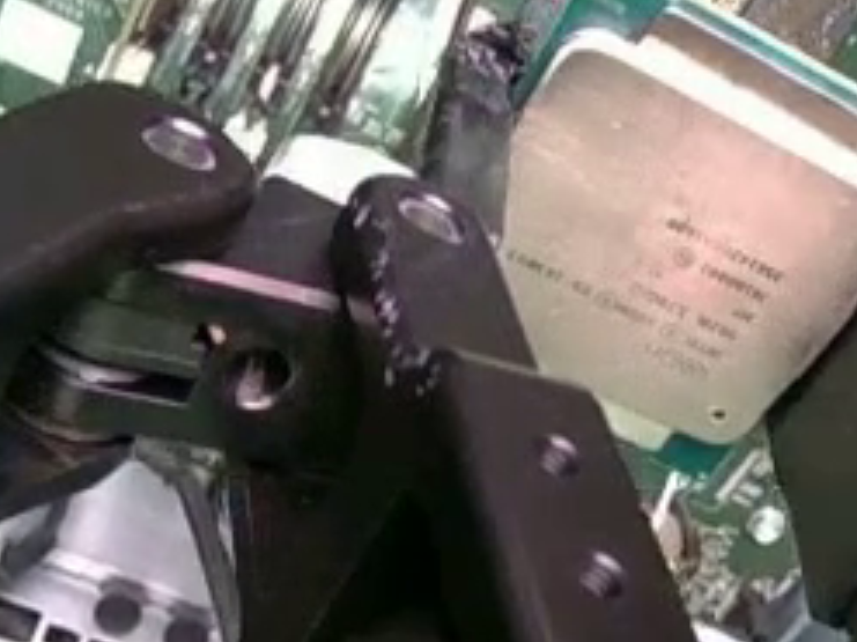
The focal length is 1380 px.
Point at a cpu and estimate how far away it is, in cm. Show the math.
Pixel: (706, 272)
Endpoints: (517, 121), (852, 311)
Size in the image = √((852 − 517)² + (311 − 121)²) = 385 px
Physical size ≈ 4.2 cm
Distance = focal length × physical size / size in the image = 1380 × 4.2 / 385 = 15.1 cm
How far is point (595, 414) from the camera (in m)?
0.093
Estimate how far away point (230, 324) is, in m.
0.105
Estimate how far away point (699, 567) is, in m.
0.299
